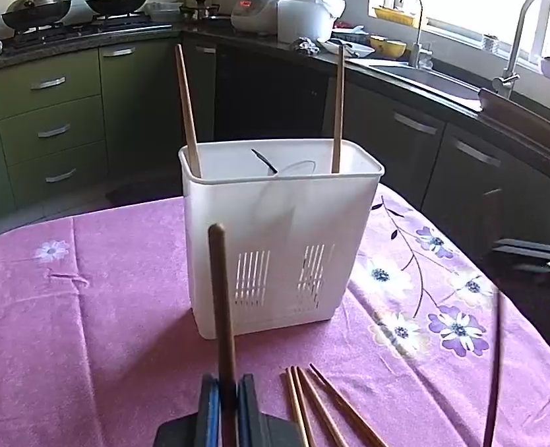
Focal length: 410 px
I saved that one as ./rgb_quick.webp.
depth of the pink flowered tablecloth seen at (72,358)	0.30 m
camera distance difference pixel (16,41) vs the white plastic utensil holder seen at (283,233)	1.17 m
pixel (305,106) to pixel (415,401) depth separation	0.99 m
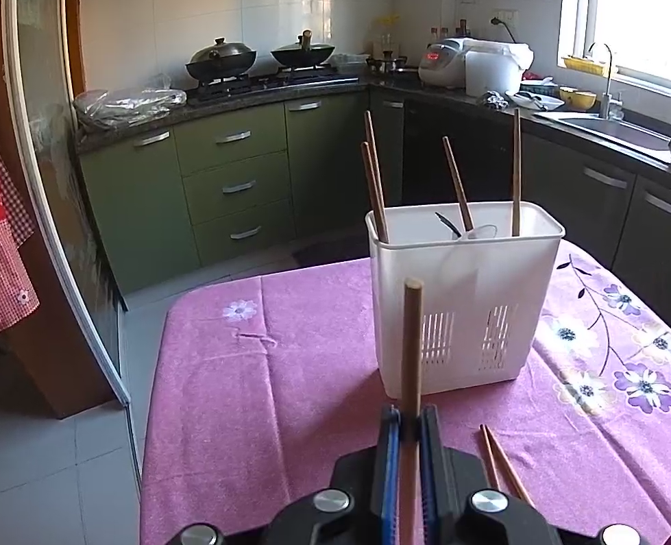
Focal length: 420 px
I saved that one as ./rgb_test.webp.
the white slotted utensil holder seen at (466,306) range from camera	0.31 m
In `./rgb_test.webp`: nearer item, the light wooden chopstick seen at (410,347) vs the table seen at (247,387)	The light wooden chopstick
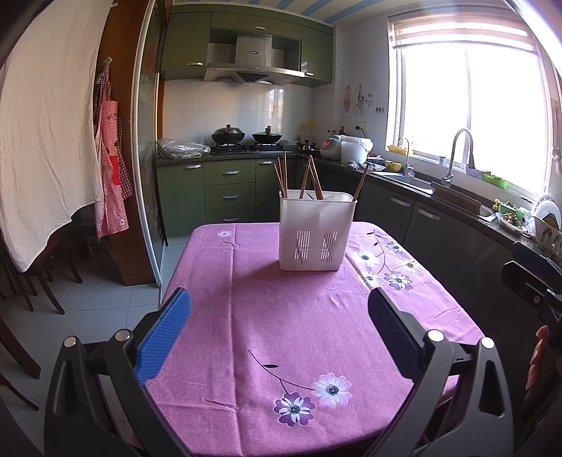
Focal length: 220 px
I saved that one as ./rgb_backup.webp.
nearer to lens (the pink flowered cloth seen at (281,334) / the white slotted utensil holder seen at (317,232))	The pink flowered cloth
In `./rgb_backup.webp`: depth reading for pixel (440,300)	0.35 m
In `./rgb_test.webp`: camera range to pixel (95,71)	1.67 m
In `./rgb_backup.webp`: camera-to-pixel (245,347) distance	0.27 m
